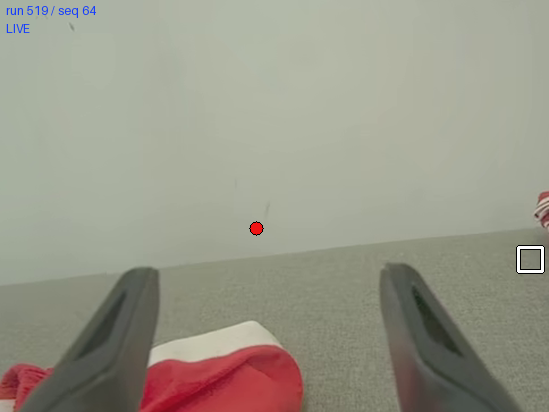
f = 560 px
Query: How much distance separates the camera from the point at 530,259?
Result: approx. 429 mm
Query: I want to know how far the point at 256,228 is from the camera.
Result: approx. 716 mm
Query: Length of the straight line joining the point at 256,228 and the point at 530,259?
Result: approx. 362 mm
